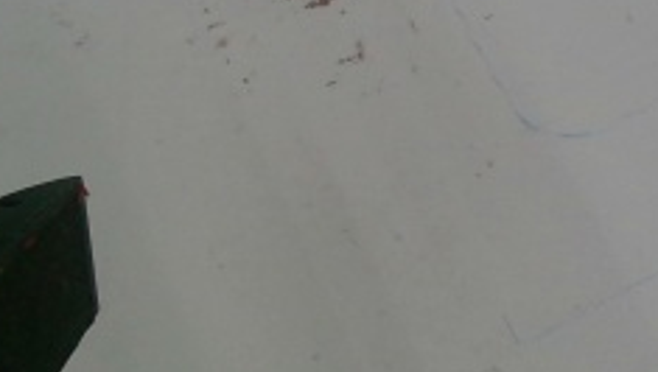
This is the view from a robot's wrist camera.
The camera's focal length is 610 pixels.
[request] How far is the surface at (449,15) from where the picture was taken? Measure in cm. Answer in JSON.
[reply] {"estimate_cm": 30.7}
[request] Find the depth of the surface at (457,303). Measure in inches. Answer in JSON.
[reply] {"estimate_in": 11.1}
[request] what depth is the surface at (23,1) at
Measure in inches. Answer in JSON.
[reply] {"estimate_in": 11.6}
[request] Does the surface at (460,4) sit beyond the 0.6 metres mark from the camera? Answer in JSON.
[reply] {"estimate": false}
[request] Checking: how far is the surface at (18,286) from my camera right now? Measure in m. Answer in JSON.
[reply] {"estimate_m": 0.073}
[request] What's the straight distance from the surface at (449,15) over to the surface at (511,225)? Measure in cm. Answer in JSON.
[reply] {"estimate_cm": 11.0}
